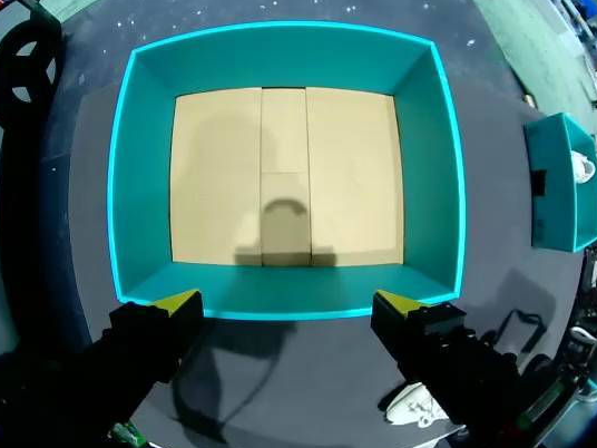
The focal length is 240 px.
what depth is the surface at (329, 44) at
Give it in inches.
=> About 8.4 in from the camera.
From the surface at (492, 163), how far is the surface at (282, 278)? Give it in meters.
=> Roughly 0.446 m in a straight line.
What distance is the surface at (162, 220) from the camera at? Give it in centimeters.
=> Looks like 30.2 cm.
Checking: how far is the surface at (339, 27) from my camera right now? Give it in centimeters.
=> Looks like 18.3 cm.
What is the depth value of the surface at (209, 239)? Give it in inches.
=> 12.8 in or so.
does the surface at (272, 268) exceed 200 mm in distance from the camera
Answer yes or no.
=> Yes.
